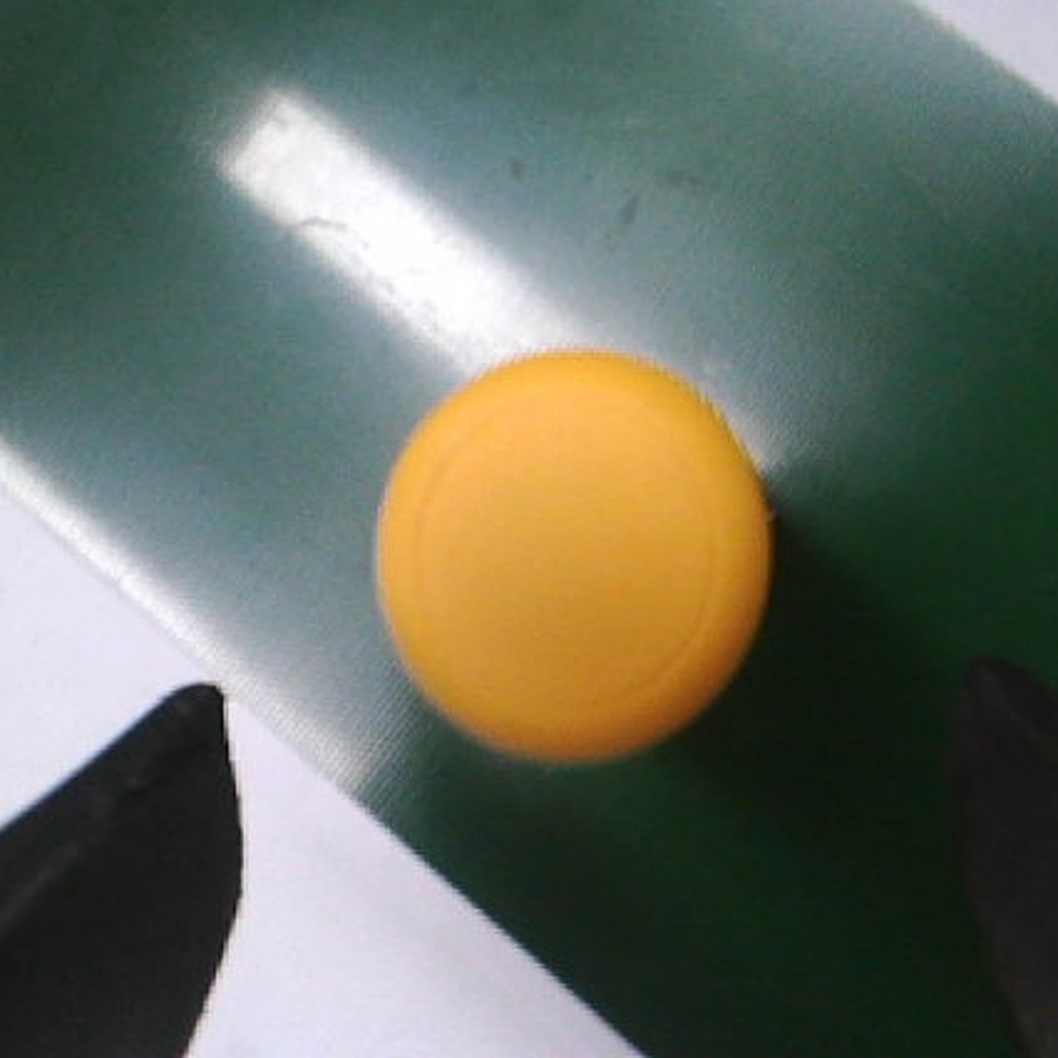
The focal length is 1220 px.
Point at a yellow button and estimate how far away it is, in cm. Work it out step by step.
Position in the image: (572, 555)
Edges: (576, 351), (576, 761)
Size in pixels = 761 - 351 = 410 px
True size ~ 3.9 cm
Distance from the camera = focal length * true size / size in pixels = 1220 * 3.9 / 410 = 11.6 cm
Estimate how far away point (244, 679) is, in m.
0.192
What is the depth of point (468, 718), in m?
0.116
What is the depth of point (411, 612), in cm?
11.6
